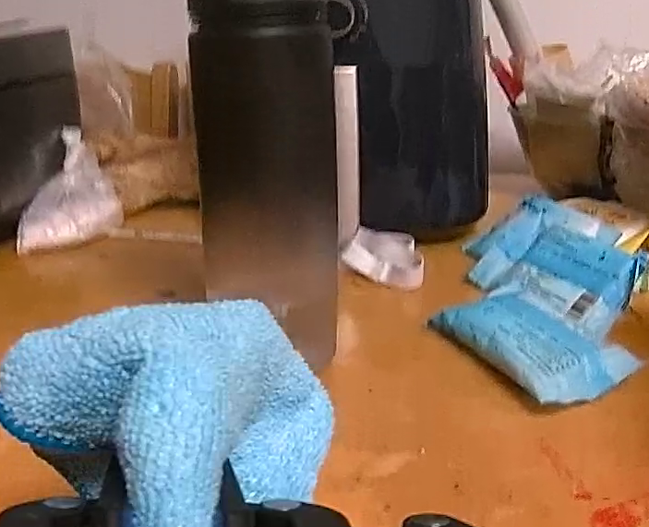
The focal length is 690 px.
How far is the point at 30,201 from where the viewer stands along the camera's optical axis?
2.056 feet

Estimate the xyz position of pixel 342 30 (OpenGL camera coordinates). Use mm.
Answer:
(21, 185, -531)

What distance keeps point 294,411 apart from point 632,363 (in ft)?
0.976

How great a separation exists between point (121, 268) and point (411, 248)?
23.6 centimetres

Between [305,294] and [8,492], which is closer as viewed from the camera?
[8,492]

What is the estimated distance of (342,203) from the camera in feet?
1.636

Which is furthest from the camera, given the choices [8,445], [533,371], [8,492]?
[533,371]

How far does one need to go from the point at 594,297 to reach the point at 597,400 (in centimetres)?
9.4

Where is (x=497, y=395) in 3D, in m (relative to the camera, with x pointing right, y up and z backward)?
(0.097, -0.070, -0.366)

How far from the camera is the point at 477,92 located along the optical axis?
59.9 centimetres

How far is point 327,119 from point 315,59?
32mm

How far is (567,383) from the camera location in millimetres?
351

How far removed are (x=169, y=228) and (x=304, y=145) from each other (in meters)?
0.349

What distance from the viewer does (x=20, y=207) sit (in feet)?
2.016

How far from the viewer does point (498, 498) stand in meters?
0.282

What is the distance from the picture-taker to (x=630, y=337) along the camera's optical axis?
43.6 cm

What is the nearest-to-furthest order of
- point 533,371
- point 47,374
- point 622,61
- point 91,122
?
1. point 47,374
2. point 533,371
3. point 622,61
4. point 91,122

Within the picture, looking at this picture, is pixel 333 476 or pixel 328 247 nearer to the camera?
pixel 333 476

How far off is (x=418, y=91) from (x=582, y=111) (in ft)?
0.659

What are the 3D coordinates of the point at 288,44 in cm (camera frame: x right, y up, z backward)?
(-1.4, 10.4, -31.8)

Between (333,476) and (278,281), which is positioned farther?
(278,281)

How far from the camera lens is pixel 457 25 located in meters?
0.565

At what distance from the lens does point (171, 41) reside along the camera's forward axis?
3.233 ft
